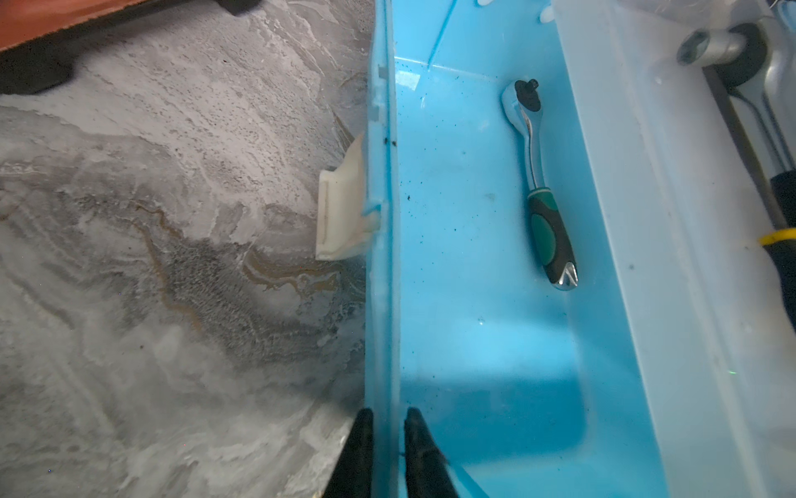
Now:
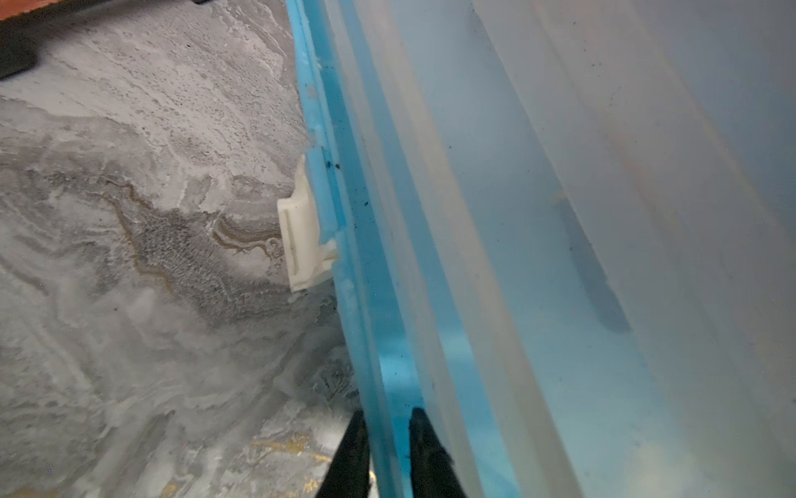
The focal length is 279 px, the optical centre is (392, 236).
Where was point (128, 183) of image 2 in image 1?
[159, 209]
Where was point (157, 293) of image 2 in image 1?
[184, 331]
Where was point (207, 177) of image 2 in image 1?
[239, 205]
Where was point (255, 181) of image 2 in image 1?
[287, 210]
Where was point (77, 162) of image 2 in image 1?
[109, 185]
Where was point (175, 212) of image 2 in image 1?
[206, 242]
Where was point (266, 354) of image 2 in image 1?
[293, 402]
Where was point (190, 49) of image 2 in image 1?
[226, 64]
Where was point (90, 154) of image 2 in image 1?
[122, 176]
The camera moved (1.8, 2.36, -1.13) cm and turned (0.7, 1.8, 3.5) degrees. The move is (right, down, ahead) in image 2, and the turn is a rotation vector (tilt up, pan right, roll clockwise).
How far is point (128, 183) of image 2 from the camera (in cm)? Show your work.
In image 1: (159, 209)
Lens distortion: small
With the camera's turn undone = (159, 209) rotated by (-0.7, -1.8, -3.5) degrees = (143, 227)
Disparity in y = 227 - 183 = 44 px
Pixels from centre = 227 - 236 = -9 px
Depth = (focal length * move down - pixels from centre * move ahead) / disparity = (279 * 2.36 - (-9) * (-1.13)) / 44 = (658.44 - 10.17) / 44 = 648.27 / 44 = 14.7 cm
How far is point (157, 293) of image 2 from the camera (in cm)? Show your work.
In image 1: (184, 331)
Lens distortion: small
With the camera's turn undone = (184, 331) rotated by (-0.7, -1.8, -3.5) degrees = (176, 350)
Disparity in y = 350 - 293 = 57 px
Pixels from centre = 350 - 236 = 114 px
Depth = (focal length * move down - pixels from centre * move ahead) / disparity = (279 * 2.36 - 114 * (-1.13)) / 57 = (658.44 - (-128.82)) / 57 = 787.26 / 57 = 13.8 cm
